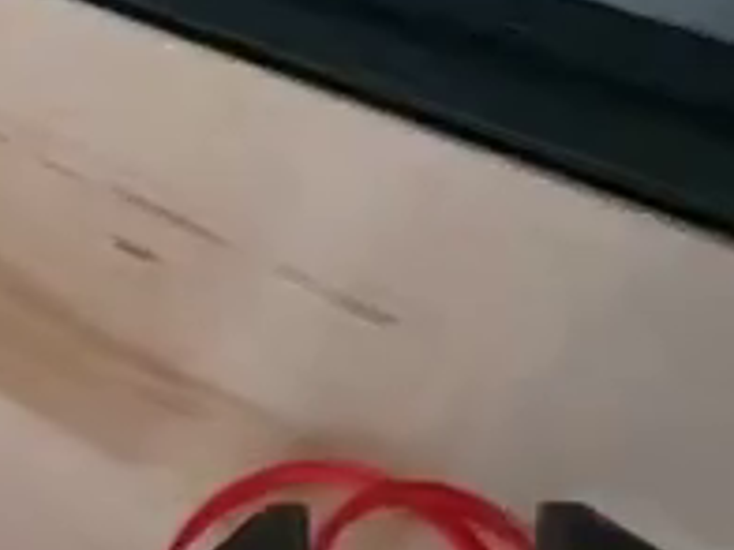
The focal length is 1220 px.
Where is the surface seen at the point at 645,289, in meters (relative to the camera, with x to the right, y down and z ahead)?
(0.028, 0.002, 0.123)

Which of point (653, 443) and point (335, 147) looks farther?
point (335, 147)

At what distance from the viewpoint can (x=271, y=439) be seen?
12.8 cm

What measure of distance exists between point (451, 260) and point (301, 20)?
0.038m

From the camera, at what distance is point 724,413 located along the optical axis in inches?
4.57

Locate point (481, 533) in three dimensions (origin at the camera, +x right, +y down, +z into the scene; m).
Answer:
(0.011, 0.025, 0.117)

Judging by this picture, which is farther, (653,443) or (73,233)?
(73,233)

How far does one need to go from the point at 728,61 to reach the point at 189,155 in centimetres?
6.2

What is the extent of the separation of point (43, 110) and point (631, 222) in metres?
0.075

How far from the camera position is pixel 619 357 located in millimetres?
121

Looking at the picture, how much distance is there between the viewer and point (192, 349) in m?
0.135

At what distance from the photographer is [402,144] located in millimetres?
138

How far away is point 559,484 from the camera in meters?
0.118

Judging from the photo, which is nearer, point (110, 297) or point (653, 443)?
point (653, 443)

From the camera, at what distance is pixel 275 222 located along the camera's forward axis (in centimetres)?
13.8

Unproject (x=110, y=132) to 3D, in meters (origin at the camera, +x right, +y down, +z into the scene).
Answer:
(-0.032, -0.017, 0.150)

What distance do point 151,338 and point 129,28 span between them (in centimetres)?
4.3

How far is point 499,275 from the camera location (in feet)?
0.421

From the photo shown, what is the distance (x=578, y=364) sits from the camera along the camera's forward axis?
0.122 meters

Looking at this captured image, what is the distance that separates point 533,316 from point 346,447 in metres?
0.024

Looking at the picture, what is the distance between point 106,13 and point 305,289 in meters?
0.050
